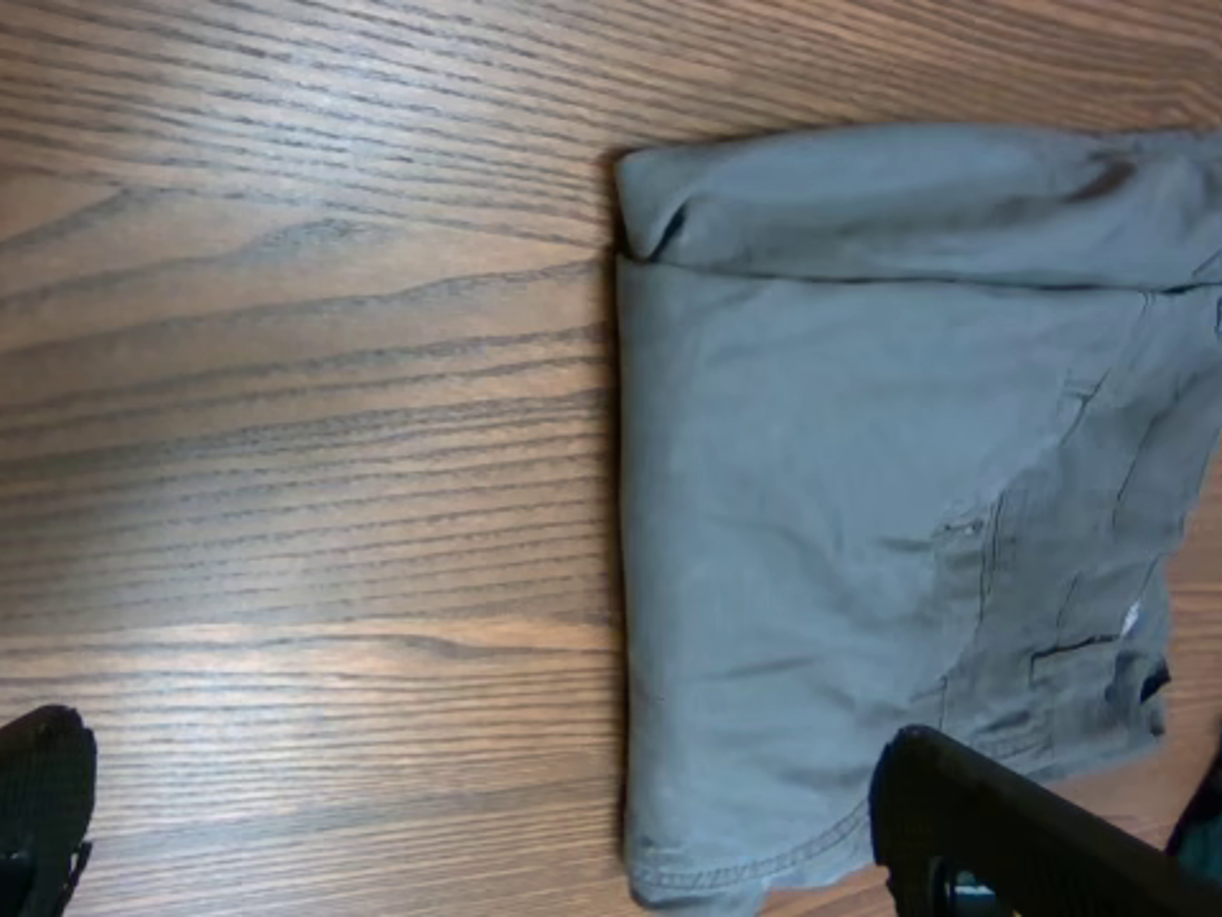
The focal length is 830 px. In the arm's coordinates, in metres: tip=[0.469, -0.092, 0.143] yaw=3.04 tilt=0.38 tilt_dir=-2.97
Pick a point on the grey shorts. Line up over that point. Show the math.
Grey shorts: pixel (948, 345)
Spot straight below the gripper: (290, 404)
Error right in the picture ≈ 0.229 m
Error up in the picture ≈ 0.004 m
Picture right, in the arm's axes = (cos(yaw), sin(yaw)) = (cos(3.04), sin(3.04)) = (-0.995, 0.101)
Picture up, in the arm's axes = (-sin(yaw), cos(yaw)) = (-0.101, -0.995)
Move = error right × picture right + error up × picture up = 0.229 × (-0.995, 0.101) + 0.004 × (-0.101, -0.995) = (-0.228, 0.019) m
New position = tip + move = (0.469, -0.092) + (-0.228, 0.019) = (0.241, -0.073) m
Length of the move = √((-0.228)² + 0.019²) = 0.229 m
Lined up to begin with (within 0.02 m)? 0.229 ≥ 0.02, so no
